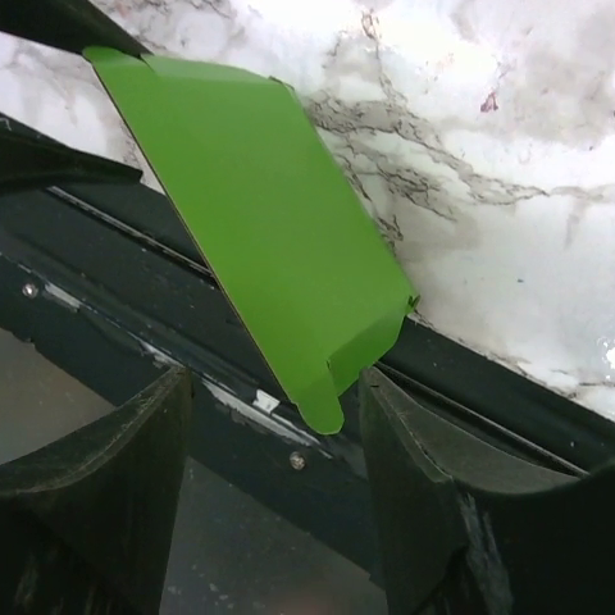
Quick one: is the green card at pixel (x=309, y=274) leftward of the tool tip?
No
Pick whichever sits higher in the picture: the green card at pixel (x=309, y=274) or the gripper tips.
The green card at pixel (x=309, y=274)
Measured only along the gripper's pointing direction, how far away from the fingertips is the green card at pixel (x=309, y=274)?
5.1 cm
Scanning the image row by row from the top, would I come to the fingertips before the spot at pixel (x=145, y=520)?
Yes
